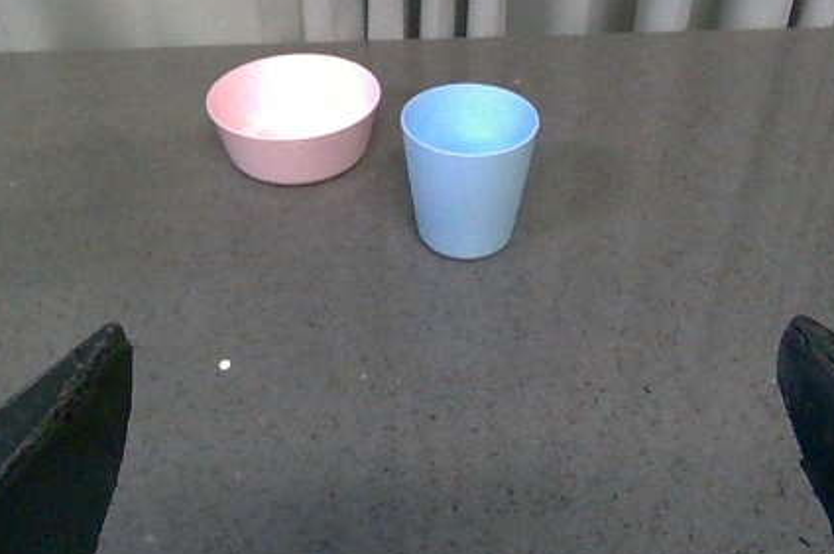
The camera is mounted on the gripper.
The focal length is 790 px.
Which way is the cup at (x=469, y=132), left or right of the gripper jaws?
Right
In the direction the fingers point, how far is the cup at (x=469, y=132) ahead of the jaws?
34.2cm
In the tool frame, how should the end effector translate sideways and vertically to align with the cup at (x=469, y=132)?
3.9cm right, then 14.8cm down
